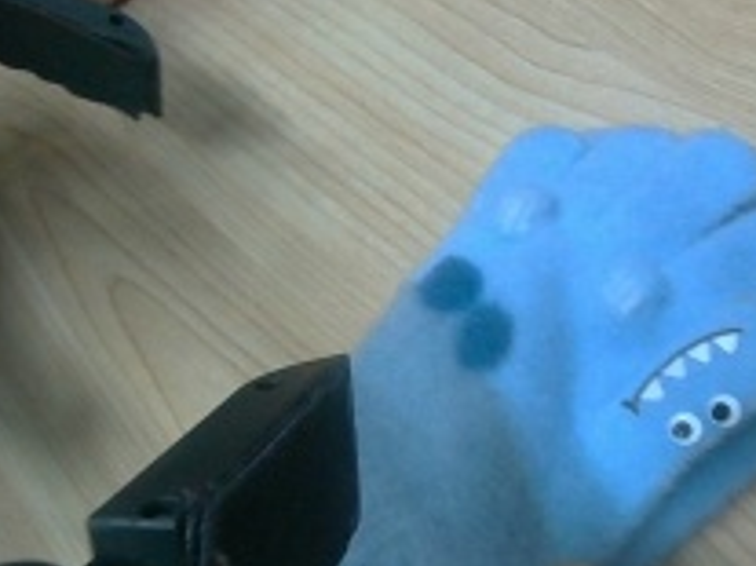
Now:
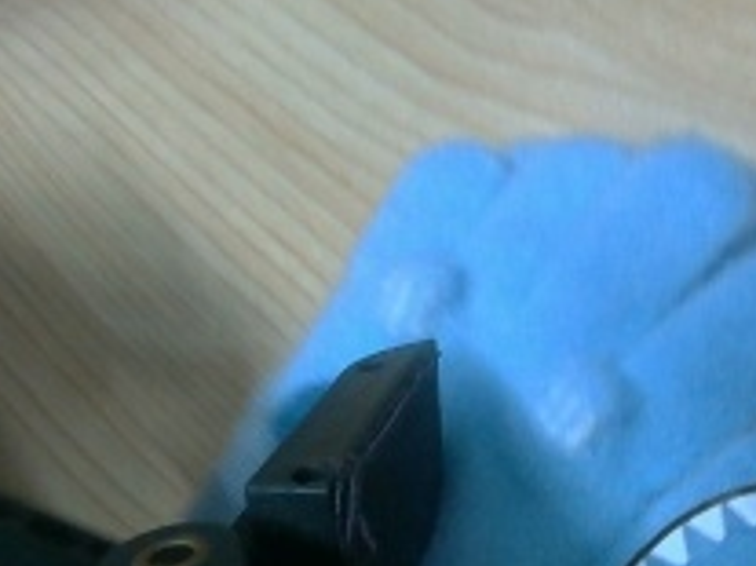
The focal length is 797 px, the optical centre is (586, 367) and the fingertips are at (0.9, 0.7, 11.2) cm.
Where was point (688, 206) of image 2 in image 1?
[715, 178]
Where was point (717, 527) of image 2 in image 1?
[705, 355]
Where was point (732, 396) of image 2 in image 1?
[737, 301]
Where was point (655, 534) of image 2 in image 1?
[665, 361]
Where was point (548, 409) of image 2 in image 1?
[610, 287]
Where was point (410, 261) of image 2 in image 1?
[519, 190]
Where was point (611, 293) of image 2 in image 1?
[657, 224]
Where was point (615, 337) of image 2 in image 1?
[658, 250]
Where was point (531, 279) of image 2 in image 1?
[603, 210]
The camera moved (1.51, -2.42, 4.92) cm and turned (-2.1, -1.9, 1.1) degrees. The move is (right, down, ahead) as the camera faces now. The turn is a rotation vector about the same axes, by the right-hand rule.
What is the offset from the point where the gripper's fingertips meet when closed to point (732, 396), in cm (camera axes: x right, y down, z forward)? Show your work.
In image 1: (737, 301)
Lens distortion: small
With the camera's turn undone = (737, 301) rotated by (2.1, 1.9, -1.1) degrees = (764, 268)
Shift in y = 268 − 396 = -128 px
Pixels from centre = 268 − 367 = -99 px
Depth = (focal length × move down − pixels from centre × move ahead) ÷ shift = (797 × (-2.42) − (-99) × 4.92) ÷ (-128) = (-1928.74 − (-487.08)) ÷ (-128) = -1441.66 ÷ (-128) = 11.3 cm
Right of the camera = (x − centre x) × depth ÷ focal length = (732 − 586) × 11.3 ÷ 797 = 2.1 cm
Down from the camera = (y − centre y) × depth ÷ focal length = (396 − 367) × 11.3 ÷ 797 = 0.4 cm
Offset = (right, down, depth) − fingertips = (2.1, 0.4, 11.3) − (0.9, 0.7, 11.2) = (1.2, -0.3, 0.1) cm
If I closed now, would that point be between the fingertips? yes
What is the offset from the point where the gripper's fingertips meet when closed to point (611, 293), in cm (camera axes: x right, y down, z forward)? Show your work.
In image 1: (657, 224)
Lens distortion: small
With the camera's turn undone = (657, 224) rotated by (2.1, 1.9, -1.1) degrees = (681, 191)
Shift in y = 191 − 293 = -102 px
Pixels from centre = 191 − 367 = -176 px
Depth = (focal length × move down − pixels from centre × move ahead) ÷ shift = (797 × (-2.42) − (-176) × 4.92) ÷ (-102) = (-1928.74 − (-865.92)) ÷ (-102) = -1062.82 ÷ (-102) = 10.4 cm
Right of the camera = (x − centre x) × depth ÷ focal length = (611 − 586) × 10.4 ÷ 797 = 0.3 cm
Down from the camera = (y − centre y) × depth ÷ focal length = (293 − 367) × 10.4 ÷ 797 = -1.0 cm
Offset = (right, down, depth) − fingertips = (0.3, -1.0, 10.4) − (0.9, 0.7, 11.2) = (-0.6, -1.7, -0.8) cm
If I closed now, would that point be between the fingertips? maybe
